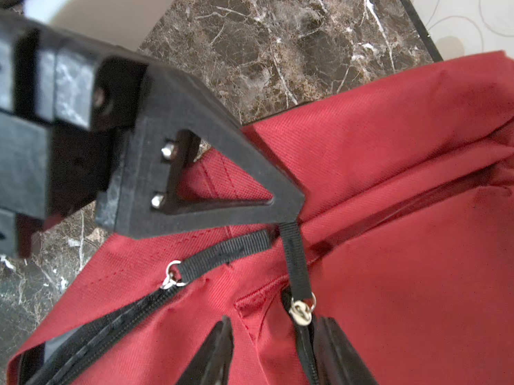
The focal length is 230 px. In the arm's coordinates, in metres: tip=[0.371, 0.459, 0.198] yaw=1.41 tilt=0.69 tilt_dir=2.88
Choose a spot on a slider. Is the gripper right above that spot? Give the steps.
Slider: at (301, 313)
Where the gripper would land: (269, 309)
Gap right in the image ≈ 0.015 m
Gap up in the image ≈ 0.001 m
Image right, in the arm's axes = (cos(yaw), sin(yaw)) = (cos(1.41), sin(1.41)) = (0.160, 0.987)
Image up, in the arm's axes = (-sin(yaw), cos(yaw)) = (-0.987, 0.160)
Move = gap right × image right + gap up × image up = 0.015 × (0.160, 0.987) + 0.001 × (-0.987, 0.160) = (0.001, 0.015) m
New position = tip + move = (0.371, 0.459) + (0.001, 0.015) = (0.372, 0.474) m
Distance to move = √(0.001² + 0.015²) = 0.015 m
Lined up (within 0.02 m)? 0.015 < 0.02, so yes
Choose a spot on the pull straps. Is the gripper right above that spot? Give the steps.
Pull straps: at (294, 261)
Where the gripper would land: (269, 309)
Gap right in the image ≈ 0.011 m
Gap up in the image ≈ 0.025 m
Image right, in the arm's axes = (cos(yaw), sin(yaw)) = (cos(1.41), sin(1.41)) = (0.160, 0.987)
Image up, in the arm's axes = (-sin(yaw), cos(yaw)) = (-0.987, 0.160)
Move = gap right × image right + gap up × image up = 0.011 × (0.160, 0.987) + 0.025 × (-0.987, 0.160) = (-0.023, 0.015) m
New position = tip + move = (0.371, 0.459) + (-0.023, 0.015) = (0.348, 0.474) m
Distance to move = √((-0.023)² + 0.015²) = 0.027 m
Lined up (within 0.02 m)? 0.027 ≥ 0.02, so no
